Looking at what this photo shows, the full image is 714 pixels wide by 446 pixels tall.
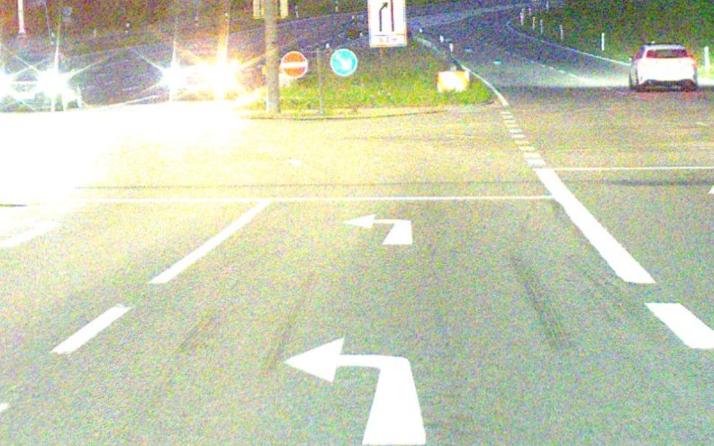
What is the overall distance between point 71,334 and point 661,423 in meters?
5.45

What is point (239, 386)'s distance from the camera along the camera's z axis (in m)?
15.3

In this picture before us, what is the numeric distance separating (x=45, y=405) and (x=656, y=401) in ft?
9.42

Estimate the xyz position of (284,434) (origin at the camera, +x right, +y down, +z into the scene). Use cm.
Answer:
(-31, 89, 1313)

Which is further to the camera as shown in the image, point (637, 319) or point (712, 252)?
point (712, 252)

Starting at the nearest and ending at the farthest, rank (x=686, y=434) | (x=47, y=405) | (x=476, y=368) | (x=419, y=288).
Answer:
1. (x=686, y=434)
2. (x=47, y=405)
3. (x=476, y=368)
4. (x=419, y=288)

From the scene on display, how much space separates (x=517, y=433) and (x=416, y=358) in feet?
11.8

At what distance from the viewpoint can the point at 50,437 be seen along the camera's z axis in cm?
1301

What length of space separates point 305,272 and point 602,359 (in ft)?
23.9

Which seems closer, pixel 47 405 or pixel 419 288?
pixel 47 405

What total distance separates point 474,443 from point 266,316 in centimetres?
688

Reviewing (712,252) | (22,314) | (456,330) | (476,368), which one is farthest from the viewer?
(712,252)

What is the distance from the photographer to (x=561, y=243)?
27.1m

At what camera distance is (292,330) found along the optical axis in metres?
18.4

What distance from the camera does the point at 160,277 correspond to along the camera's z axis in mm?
23318

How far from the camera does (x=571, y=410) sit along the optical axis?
14.2 metres

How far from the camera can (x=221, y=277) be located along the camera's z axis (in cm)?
2326

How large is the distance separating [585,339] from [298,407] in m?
4.01

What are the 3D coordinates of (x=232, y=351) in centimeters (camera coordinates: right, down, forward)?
(-68, 70, 1702)

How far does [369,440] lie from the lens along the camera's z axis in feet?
42.5

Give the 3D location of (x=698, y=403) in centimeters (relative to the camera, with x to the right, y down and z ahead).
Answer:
(159, 84, 1442)

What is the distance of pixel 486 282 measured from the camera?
22.4m

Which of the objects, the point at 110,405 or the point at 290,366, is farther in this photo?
the point at 290,366
